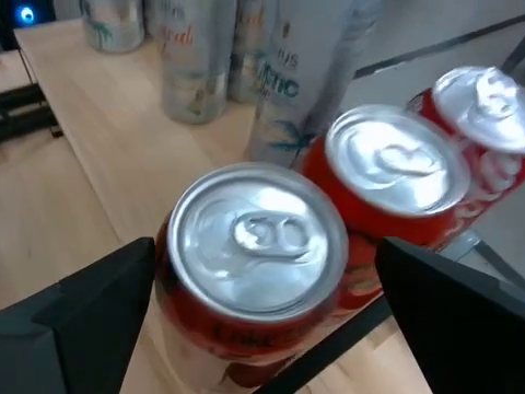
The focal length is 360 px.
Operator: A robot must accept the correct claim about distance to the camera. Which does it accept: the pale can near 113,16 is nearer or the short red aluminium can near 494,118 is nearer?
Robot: The short red aluminium can is nearer.
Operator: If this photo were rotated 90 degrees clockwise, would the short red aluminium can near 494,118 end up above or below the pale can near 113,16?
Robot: Below.
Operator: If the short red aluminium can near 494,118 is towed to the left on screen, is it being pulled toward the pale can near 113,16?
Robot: Yes.
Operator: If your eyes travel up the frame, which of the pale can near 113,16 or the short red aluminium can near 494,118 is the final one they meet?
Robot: The pale can.
